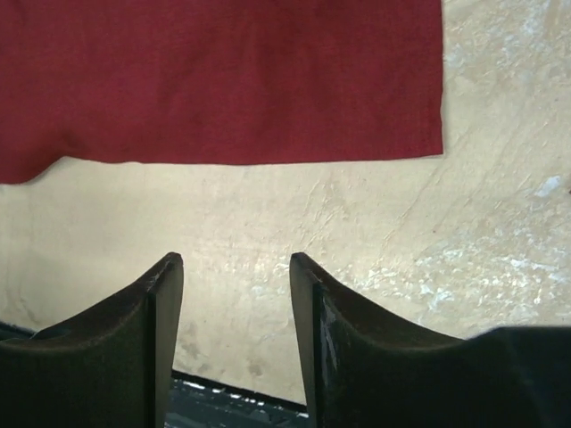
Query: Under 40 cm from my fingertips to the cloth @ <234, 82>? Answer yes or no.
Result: yes
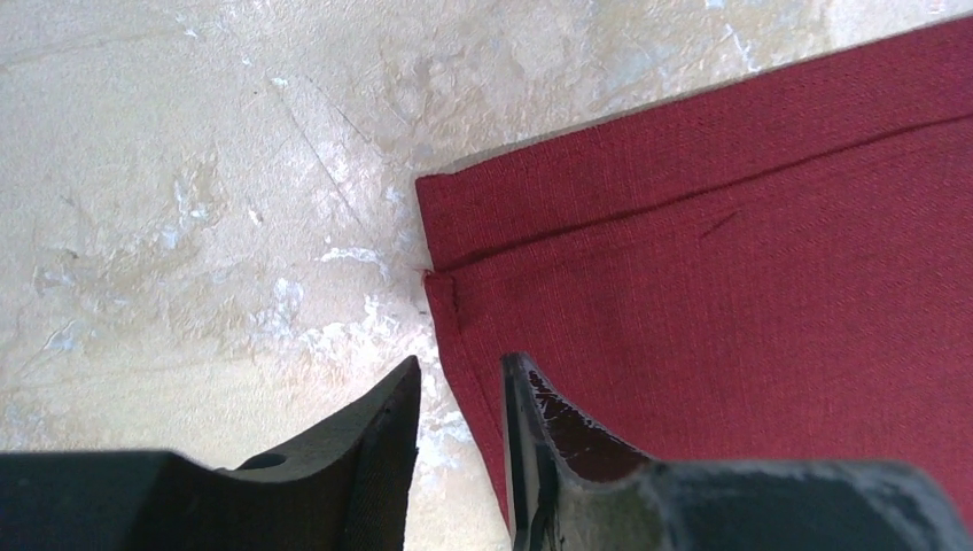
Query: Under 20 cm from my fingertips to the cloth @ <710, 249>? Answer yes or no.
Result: yes
